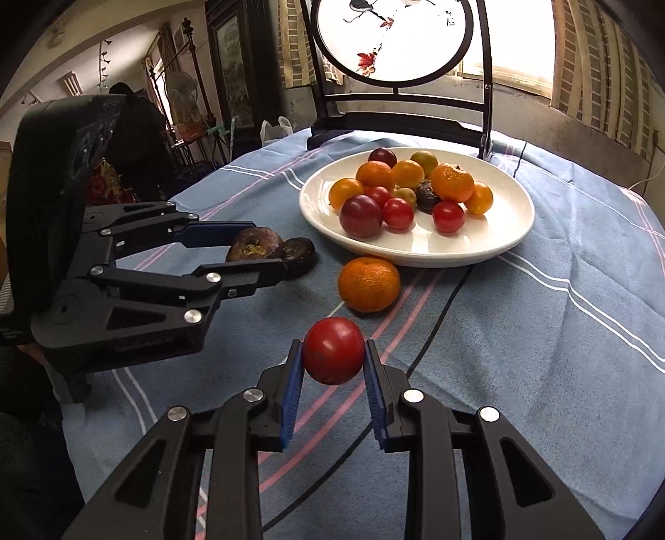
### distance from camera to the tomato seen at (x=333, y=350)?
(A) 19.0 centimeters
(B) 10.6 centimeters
(B)

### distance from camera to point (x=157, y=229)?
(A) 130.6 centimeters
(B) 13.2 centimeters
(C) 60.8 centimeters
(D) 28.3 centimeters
(B)

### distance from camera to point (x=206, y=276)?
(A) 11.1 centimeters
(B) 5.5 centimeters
(A)

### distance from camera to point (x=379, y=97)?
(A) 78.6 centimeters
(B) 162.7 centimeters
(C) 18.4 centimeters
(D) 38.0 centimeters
(D)

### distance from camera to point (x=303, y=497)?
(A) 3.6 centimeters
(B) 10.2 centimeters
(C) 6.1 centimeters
(B)

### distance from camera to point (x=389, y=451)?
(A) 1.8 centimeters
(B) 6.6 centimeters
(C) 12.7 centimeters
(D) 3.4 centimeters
(B)

